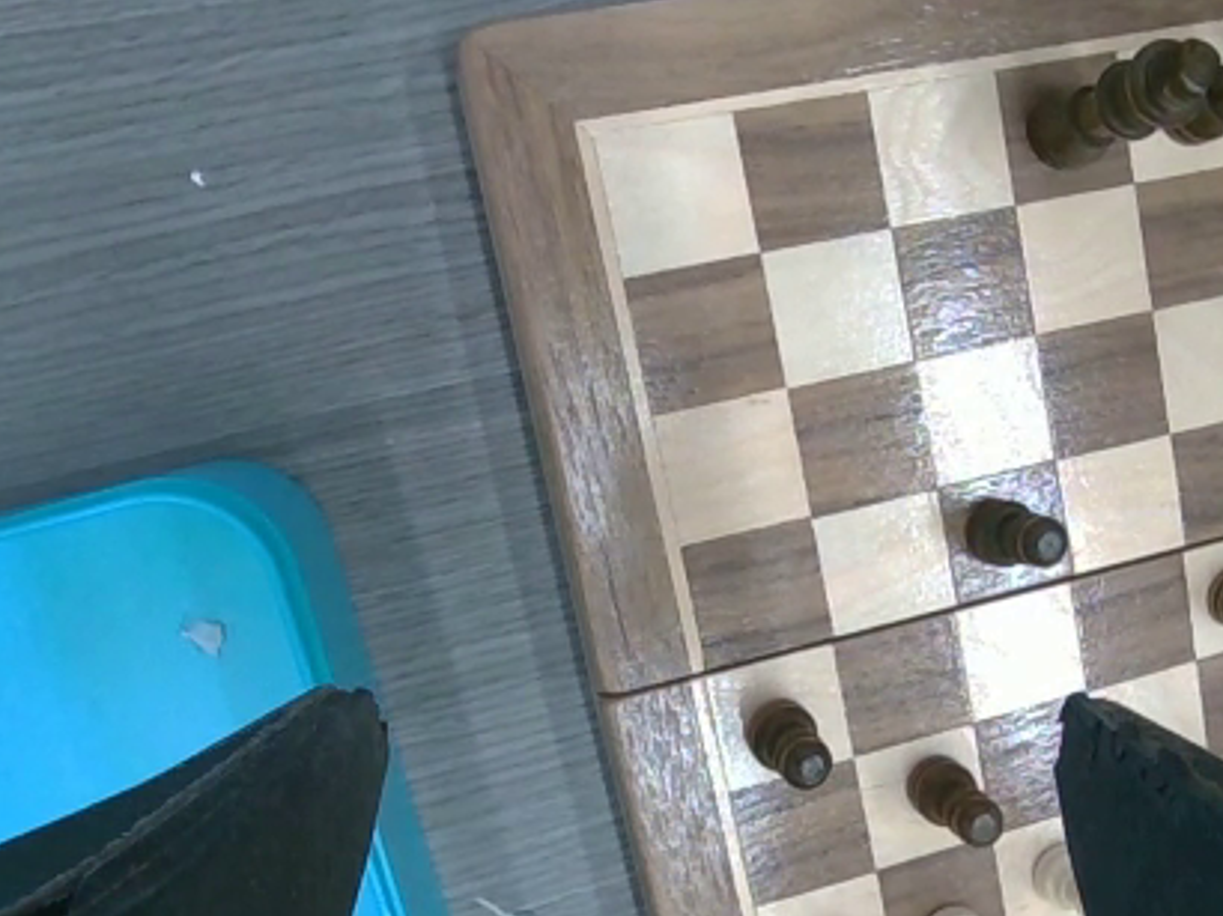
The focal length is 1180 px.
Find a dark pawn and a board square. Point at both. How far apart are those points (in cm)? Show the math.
Dark pawn: pixel (941, 789), depth ≈ 27.1 cm
Board square: pixel (809, 153), depth ≈ 25.3 cm
Difference in the image plane ≈ 14.4 cm
Depth difference = 27.1 - 25.3 = 1.8 cm
Distance = √(difference in the image plane² + depth difference²) = √(14.4² + 1.8²) = 14.5 cm
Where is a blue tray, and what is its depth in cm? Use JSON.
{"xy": [46, 616], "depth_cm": 25.3}
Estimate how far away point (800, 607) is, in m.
0.267
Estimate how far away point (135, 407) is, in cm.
25.3
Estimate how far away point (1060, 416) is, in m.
0.275
